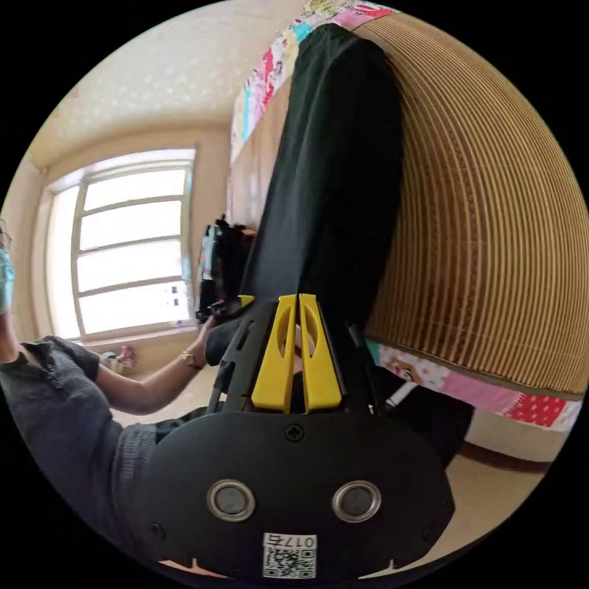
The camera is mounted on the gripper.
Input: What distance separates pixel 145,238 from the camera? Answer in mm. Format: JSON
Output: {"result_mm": 1171}
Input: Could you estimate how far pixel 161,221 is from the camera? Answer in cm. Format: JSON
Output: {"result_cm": 120.8}
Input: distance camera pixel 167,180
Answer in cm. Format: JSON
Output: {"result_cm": 112.0}
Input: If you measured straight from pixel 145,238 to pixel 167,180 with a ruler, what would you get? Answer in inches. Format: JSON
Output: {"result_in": 23.4}
